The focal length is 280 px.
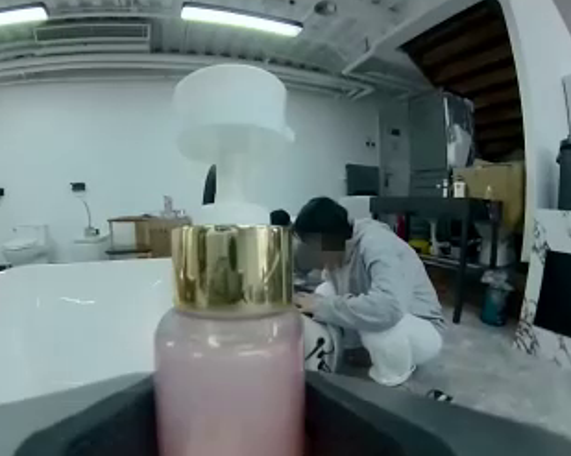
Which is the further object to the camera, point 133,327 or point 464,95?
point 464,95

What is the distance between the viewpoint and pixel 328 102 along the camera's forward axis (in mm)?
4323

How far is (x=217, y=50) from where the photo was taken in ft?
11.327

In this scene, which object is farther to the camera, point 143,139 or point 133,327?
point 143,139

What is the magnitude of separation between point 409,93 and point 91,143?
4.961 metres

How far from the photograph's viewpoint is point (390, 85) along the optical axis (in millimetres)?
4057

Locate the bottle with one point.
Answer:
(228, 373)

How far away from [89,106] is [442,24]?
4330 millimetres

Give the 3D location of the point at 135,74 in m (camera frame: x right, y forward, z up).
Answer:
(-1.898, 3.097, 2.064)

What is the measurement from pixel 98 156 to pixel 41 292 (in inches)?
117.26

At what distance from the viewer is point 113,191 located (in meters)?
3.162

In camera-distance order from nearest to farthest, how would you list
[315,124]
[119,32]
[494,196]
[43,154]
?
[494,196] → [119,32] → [43,154] → [315,124]

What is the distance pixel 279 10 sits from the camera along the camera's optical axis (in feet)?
8.746

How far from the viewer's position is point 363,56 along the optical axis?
3219 millimetres

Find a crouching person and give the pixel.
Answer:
(370, 290)

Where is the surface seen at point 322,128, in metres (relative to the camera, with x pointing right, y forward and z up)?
(0.600, 4.303, 1.557)

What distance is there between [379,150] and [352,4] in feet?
8.662

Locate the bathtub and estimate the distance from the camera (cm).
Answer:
[28,318], 70.8 cm

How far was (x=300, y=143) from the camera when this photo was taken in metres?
4.161

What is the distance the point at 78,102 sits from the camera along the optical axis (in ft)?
9.447
